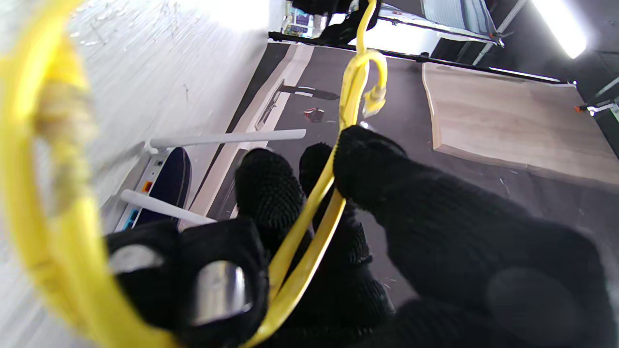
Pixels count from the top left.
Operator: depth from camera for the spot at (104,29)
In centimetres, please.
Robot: 23.7 centimetres
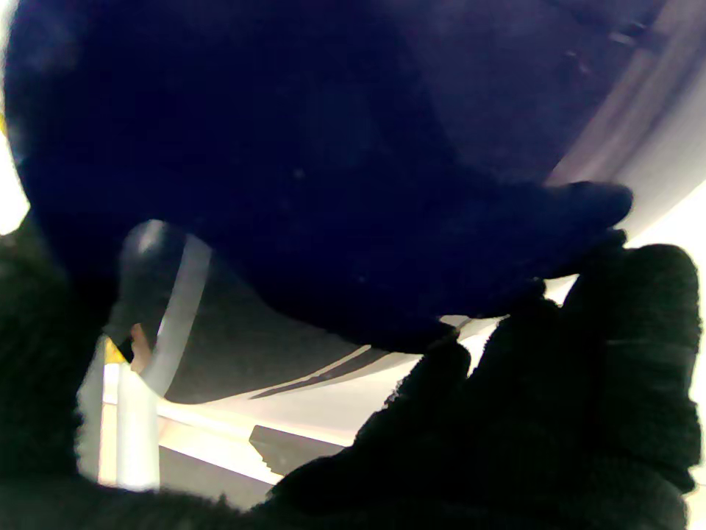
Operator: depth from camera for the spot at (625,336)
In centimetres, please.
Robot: 7.3 centimetres
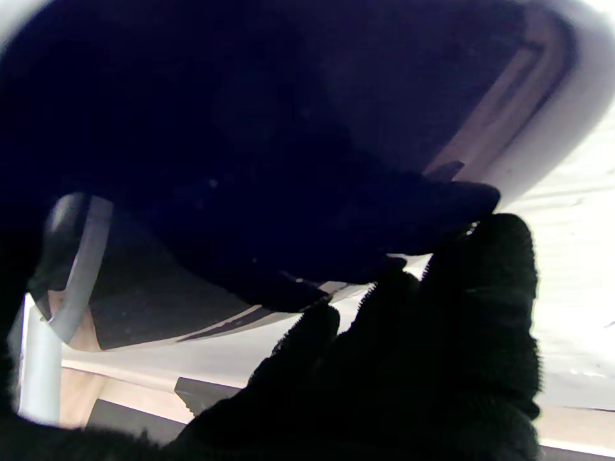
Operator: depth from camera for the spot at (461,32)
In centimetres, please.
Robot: 7.5 centimetres
